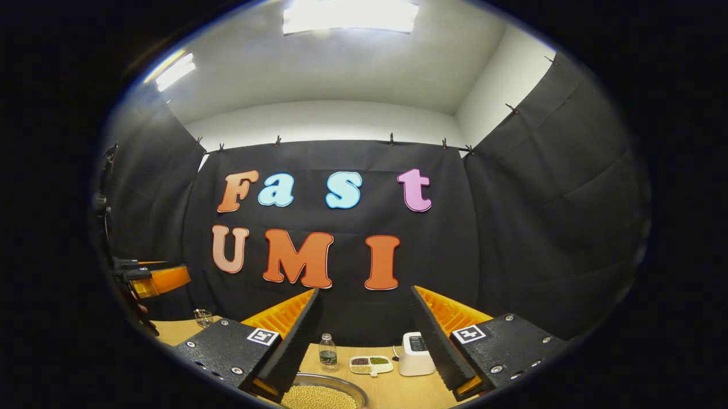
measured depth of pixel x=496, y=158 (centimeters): 87
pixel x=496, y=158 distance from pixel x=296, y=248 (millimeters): 1260
